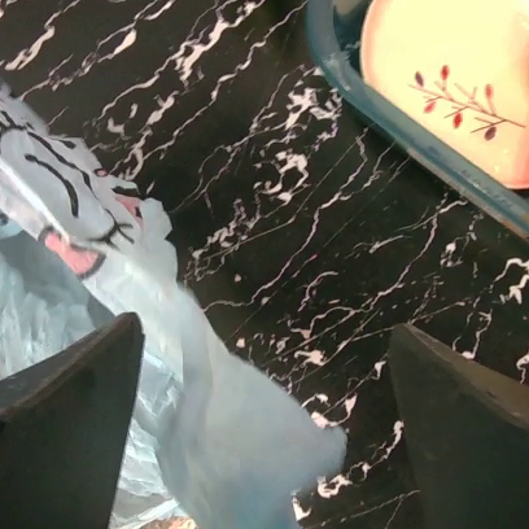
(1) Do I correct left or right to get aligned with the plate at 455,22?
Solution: right
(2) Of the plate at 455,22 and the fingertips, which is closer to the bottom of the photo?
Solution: The fingertips.
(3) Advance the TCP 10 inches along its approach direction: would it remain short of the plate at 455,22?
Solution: Yes.
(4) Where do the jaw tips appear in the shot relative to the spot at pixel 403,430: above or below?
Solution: Above.
